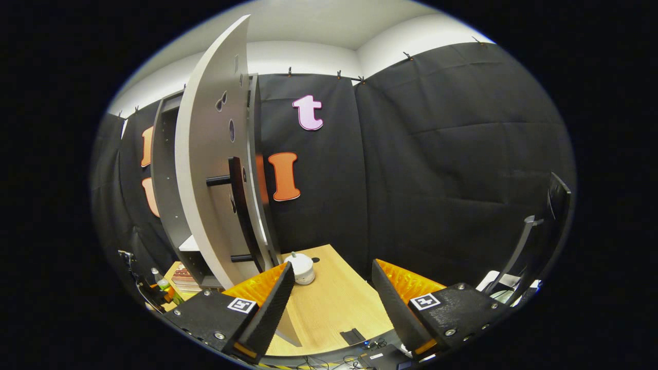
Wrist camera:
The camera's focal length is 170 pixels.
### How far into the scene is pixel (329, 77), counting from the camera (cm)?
110.1 cm

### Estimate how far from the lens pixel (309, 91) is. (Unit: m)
1.059 m

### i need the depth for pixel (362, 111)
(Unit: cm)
120.4 cm

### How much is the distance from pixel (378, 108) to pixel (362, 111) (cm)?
16.6 cm

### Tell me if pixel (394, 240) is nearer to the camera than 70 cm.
no

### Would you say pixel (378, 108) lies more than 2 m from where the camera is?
no

